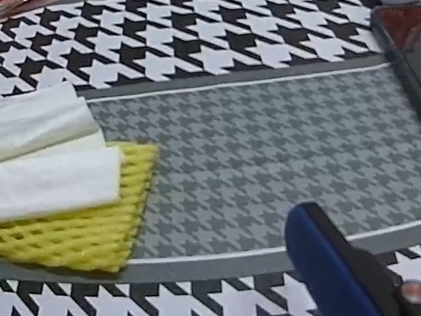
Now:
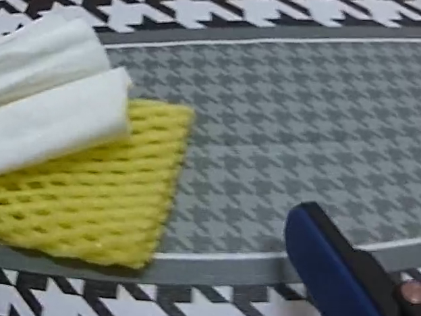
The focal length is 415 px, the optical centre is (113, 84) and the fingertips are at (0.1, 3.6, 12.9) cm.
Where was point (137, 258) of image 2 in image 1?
[114, 263]
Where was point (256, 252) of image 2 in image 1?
[211, 254]
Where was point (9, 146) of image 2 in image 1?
[20, 201]
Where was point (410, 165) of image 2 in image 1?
[348, 175]
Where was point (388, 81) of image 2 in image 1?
[329, 108]
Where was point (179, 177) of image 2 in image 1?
[146, 200]
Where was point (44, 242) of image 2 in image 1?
[40, 255]
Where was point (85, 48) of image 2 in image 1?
[77, 113]
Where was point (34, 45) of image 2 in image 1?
[33, 112]
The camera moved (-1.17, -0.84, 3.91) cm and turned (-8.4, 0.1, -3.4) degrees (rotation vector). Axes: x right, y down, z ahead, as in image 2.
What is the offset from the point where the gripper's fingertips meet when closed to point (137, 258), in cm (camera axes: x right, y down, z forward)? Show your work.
In image 1: (114, 263)
Lens distortion: large, but it has little effect on this depth
Corrected for the turn = (114, 263) rotated by (8.4, -0.1, 3.4) degrees = (105, 194)
Shift in y = 194 - 258 = -64 px
Pixels from centre = 194 - 84 = 110 px
Depth = (focal length · move down - pixels from centre · move ahead) / shift = (415 · (-0.84) - 110 · 3.91) / (-64) = (-348.6 - 430.1) / (-64) = -778.7 / (-64) = 12.2 cm
Right of the camera ≈ 0.8 cm
Down from the camera ≈ 5.4 cm
From the fingertips = (right, down, depth) - fingertips = (0.8, 5.4, 12.2) - (0.1, 3.6, 12.9) = (0.7, 1.8, -0.7) cm
Between the fingers? maybe
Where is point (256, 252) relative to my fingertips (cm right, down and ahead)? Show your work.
In image 1: (211, 254)
Lens distortion: large, but it has little effect on this depth
Corrected for the turn = (211, 254) rotated by (8.4, -0.1, 3.4) degrees = (198, 192)
Shift in y = 192 - 252 = -60 px
Pixels from centre = 192 - 84 = 108 px
Depth = (focal length · move down - pixels from centre · move ahead) / shift = (415 · (-0.84) - 108 · 3.91) / (-60) = (-348.6 - 422.28) / (-60) = -770.88 / (-60) = 12.8 cm
Right of the camera ≈ 4.9 cm
Down from the camera ≈ 5.8 cm
From the fingertips = (right, down, depth) - fingertips = (4.9, 5.8, 12.8) - (0.1, 3.6, 12.9) = (4.8, 2.2, -0.1) cm
Between the fingers? no
